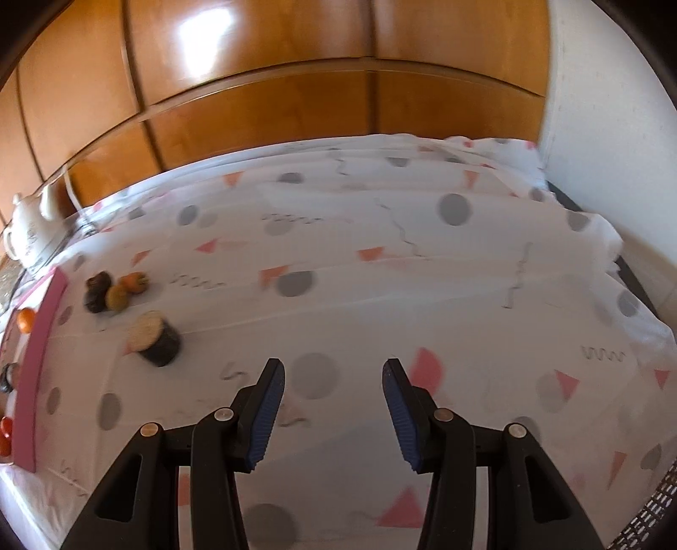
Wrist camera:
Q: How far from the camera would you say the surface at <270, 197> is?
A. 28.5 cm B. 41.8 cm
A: A.
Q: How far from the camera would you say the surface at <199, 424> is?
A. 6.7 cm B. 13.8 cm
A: A.
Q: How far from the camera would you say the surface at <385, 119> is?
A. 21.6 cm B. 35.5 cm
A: B.
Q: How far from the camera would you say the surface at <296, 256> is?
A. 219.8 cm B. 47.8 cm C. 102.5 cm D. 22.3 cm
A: D.
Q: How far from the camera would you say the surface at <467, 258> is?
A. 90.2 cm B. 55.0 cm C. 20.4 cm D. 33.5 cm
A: C.
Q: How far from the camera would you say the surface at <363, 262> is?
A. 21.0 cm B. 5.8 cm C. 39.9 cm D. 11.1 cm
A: A.
